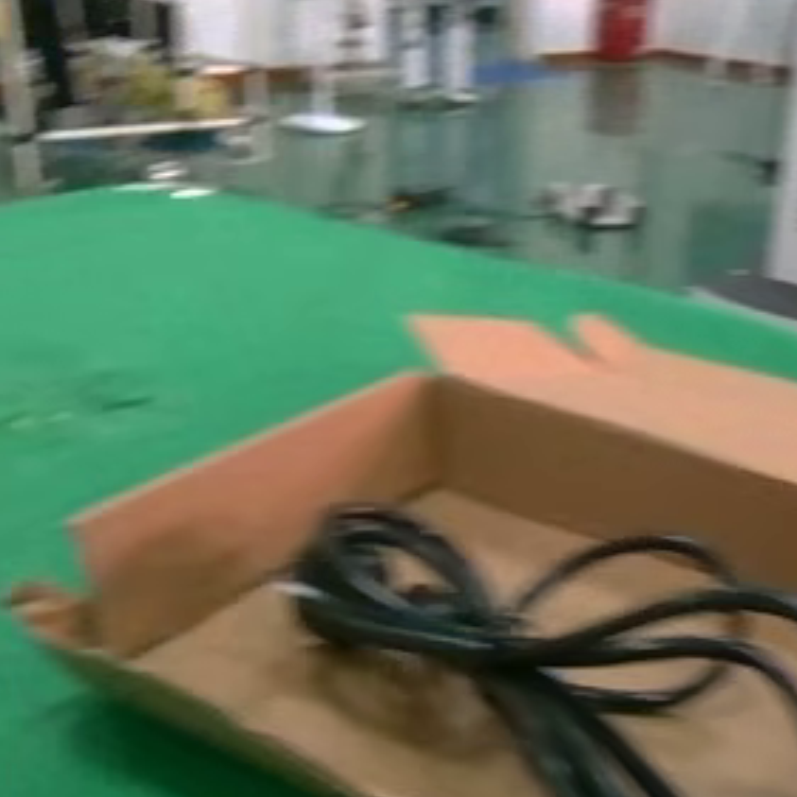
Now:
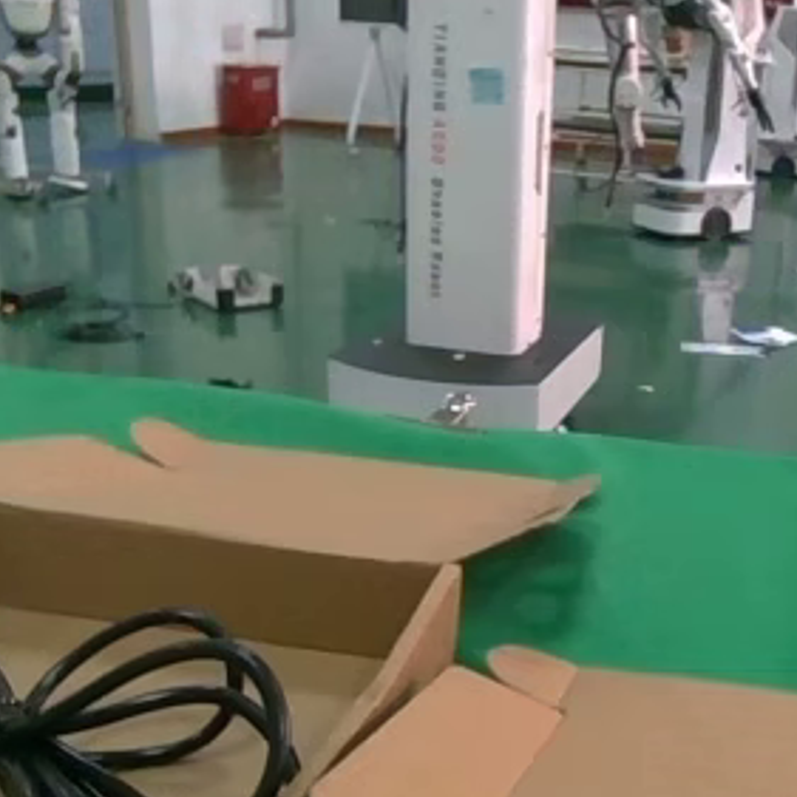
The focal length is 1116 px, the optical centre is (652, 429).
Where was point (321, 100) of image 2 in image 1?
[690, 32]
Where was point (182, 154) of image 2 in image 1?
[559, 76]
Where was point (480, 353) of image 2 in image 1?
out of view
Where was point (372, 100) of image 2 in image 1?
[739, 34]
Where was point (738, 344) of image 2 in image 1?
out of view
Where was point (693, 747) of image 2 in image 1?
out of view
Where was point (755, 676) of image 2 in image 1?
out of view
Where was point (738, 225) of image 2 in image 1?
out of view
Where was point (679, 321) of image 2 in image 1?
out of view
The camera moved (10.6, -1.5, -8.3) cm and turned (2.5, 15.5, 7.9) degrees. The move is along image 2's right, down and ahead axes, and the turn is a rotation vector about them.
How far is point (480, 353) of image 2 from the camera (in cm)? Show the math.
Match in image 1: out of view, so can't triangulate
Depth ~ 263.6 cm
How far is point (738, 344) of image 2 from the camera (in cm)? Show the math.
Match in image 1: out of view, so can't triangulate
Depth ~ 390.5 cm
